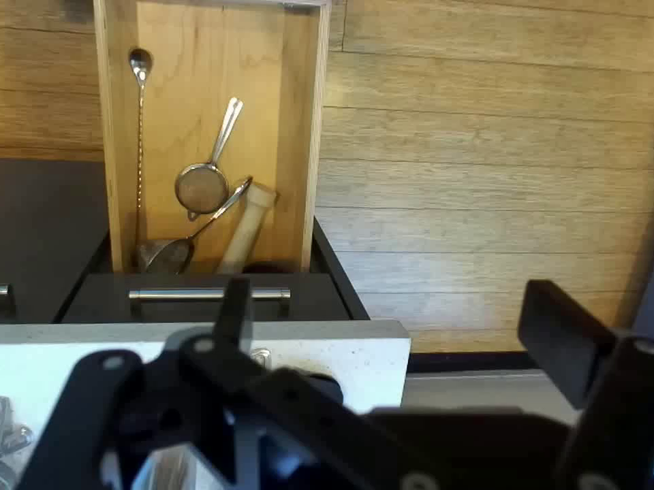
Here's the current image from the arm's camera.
### Estimate the distance from the camera to the long twisted spoon at <139, 135>. (Unit: centimeters) Just the number.
67.7

### The wooden pestle at <246, 234> closer than 160 cm to the lens? Write 1 for yes and 0 for no.
1

### Distance from camera to the point at <243, 36>: does it exceed 50 cm? Write 1 for yes and 0 for no.
1

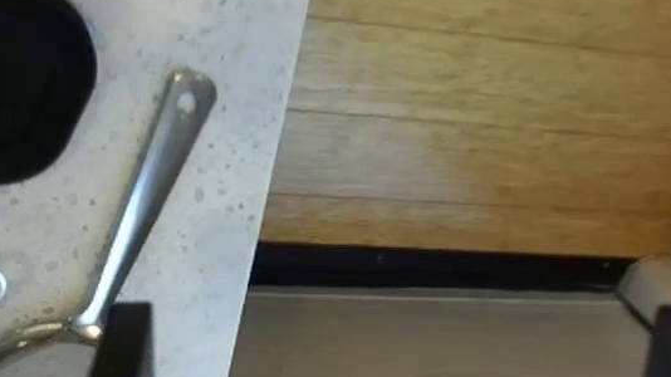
### Estimate the distance from the camera to the point at <238, 366>. (Unit: centimeters) Just the number.
130.8

### The point at <38, 87> closer than 60 cm to the lens? Write 1 for yes and 0 for no.
1

### Distance from camera to the point at <547, 262>: does it exceed 320 cm? Write 1 for yes and 0 for no.
0

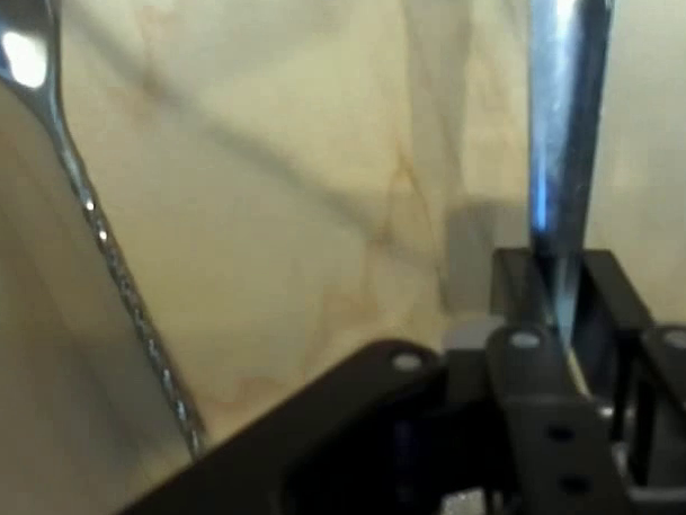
### Estimate the distance from the camera to the tea strainer at <572, 90>. (Unit: centimeters) Just the number.
13.3

### The point at <189, 370> closer than 46 cm to the lens? Write 1 for yes and 0 for no.
1

### Distance from camera to the point at <434, 82>: does it exceed 30 cm? Write 1 for yes and 0 for no.
0

